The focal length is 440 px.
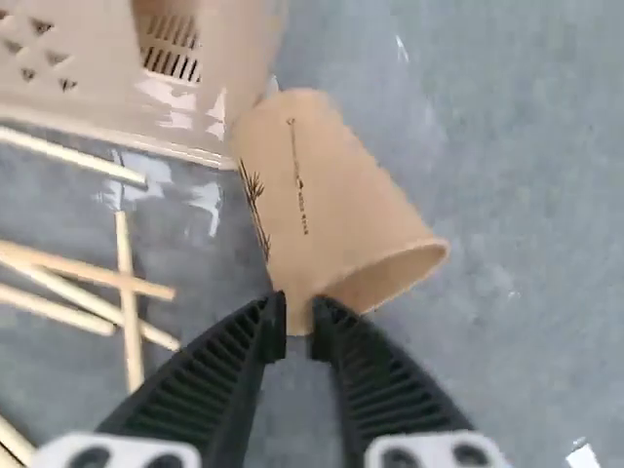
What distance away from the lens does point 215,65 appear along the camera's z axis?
15.0 centimetres

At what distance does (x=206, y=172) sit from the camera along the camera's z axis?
222mm

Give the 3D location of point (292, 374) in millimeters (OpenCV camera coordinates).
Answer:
(-7, 62, 192)

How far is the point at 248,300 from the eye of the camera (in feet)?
0.661

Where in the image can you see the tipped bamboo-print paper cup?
(322,205)

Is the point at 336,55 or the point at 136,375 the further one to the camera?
the point at 336,55

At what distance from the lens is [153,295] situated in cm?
19.7

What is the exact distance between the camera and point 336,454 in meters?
0.184

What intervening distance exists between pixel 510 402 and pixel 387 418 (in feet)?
0.475

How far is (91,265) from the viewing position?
0.618 feet

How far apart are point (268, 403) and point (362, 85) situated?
17.8 cm

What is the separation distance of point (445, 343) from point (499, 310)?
0.034m

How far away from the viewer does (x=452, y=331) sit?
0.686 ft

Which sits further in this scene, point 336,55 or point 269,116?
point 336,55

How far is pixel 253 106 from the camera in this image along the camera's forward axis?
0.182 m

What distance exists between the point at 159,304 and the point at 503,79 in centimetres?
23.8

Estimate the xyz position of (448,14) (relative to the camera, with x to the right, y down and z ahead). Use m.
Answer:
(0.092, -0.141, 0.289)

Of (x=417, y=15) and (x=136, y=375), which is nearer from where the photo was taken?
(x=136, y=375)
